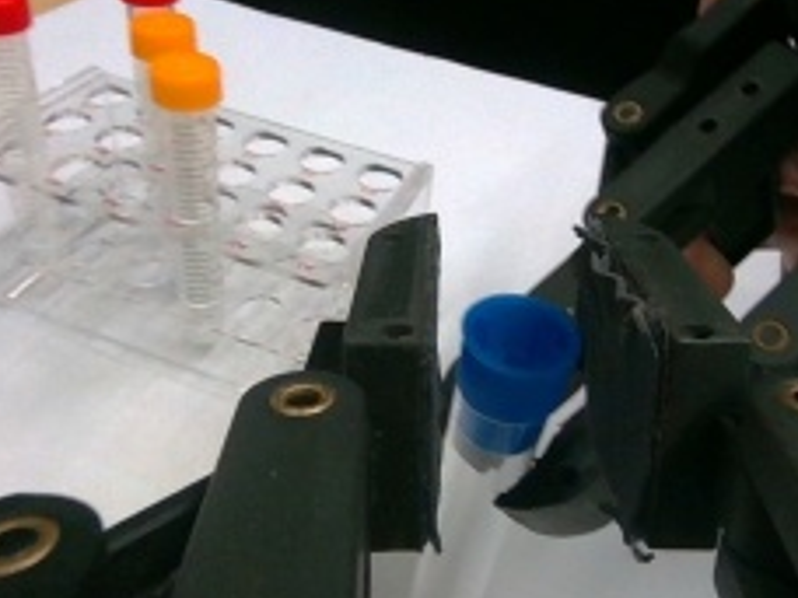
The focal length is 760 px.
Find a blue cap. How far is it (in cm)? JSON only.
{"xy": [516, 354], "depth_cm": 10.8}
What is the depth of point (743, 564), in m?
0.07
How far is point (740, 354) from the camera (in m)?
0.07
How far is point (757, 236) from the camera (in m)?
0.16
